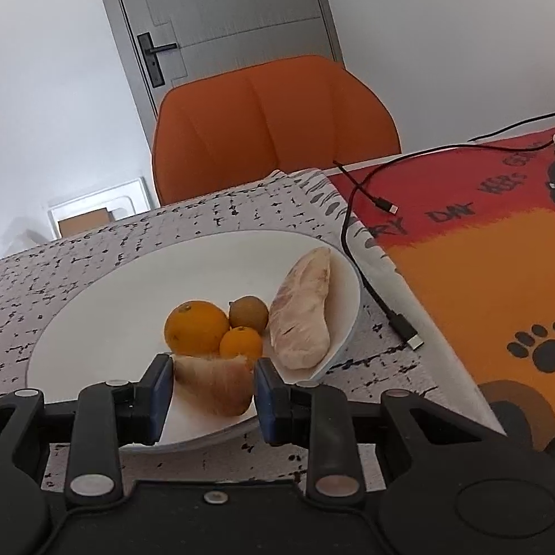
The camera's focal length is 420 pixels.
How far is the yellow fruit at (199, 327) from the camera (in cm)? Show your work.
Real size: about 3.7 cm
Endpoints: (164, 324), (227, 331)
Size in pixels = sqrt((227 - 164)^2 + (331 - 324)^2) = 63 px
Depth = focal length * real size / size in pixels = 420 * 3.7 / 63 = 24.7 cm
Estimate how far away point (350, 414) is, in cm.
8.1
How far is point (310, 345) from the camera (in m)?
0.199
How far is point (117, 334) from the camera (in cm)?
29.3
